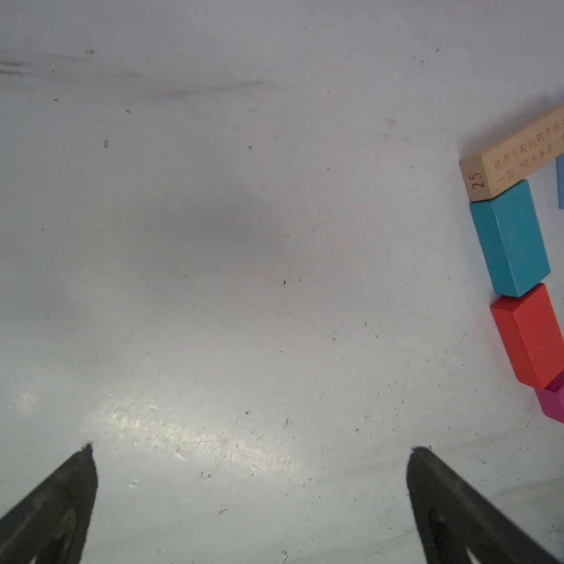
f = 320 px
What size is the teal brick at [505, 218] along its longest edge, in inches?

2.3

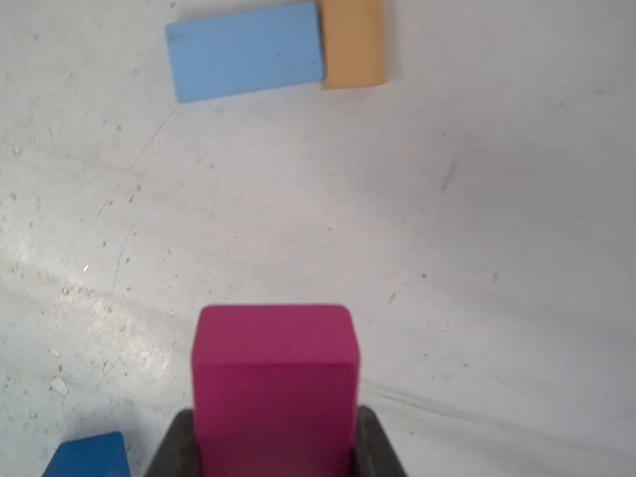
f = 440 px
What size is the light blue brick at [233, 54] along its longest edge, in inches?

2.3

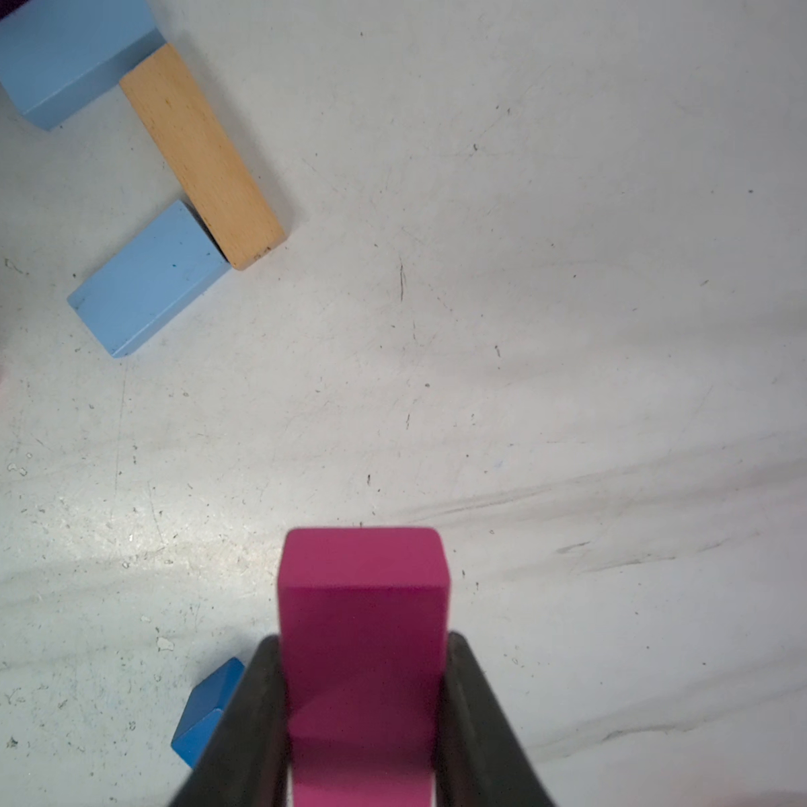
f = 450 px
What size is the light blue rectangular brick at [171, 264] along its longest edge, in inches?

2.3

